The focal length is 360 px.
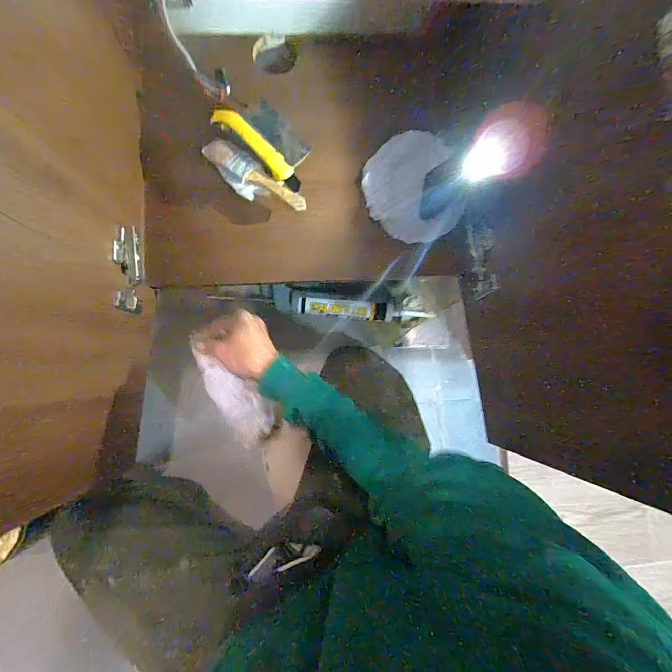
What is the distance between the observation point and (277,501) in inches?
30.42

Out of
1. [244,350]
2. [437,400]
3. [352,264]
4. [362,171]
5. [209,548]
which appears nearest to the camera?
[244,350]

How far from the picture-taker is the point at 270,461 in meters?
0.79

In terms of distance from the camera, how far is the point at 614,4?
1.137 feet

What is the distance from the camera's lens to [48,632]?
0.82 meters

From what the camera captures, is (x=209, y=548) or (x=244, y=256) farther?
(x=244, y=256)

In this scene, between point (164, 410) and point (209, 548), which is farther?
point (164, 410)

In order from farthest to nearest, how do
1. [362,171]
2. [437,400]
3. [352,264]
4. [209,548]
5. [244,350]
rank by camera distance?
[437,400] > [352,264] > [362,171] > [209,548] > [244,350]

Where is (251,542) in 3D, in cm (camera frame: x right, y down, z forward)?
(-13.4, 33.0, 57.4)

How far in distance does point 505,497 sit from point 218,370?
0.37 metres

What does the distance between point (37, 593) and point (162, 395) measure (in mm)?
586

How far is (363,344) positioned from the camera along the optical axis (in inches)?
30.87

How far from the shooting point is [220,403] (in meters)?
0.49

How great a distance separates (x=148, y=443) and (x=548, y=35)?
90.6cm

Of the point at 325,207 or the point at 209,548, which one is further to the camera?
the point at 325,207

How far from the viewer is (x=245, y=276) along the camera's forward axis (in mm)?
754

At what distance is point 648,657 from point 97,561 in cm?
60.9

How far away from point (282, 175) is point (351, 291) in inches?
11.20

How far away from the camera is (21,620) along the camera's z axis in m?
0.80

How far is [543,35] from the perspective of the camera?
0.42 metres

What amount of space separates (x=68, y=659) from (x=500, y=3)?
1.46m

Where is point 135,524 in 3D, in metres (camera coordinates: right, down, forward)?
(-0.295, 0.276, 0.529)

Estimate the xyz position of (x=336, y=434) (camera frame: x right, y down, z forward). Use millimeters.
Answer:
(1, 130, 476)
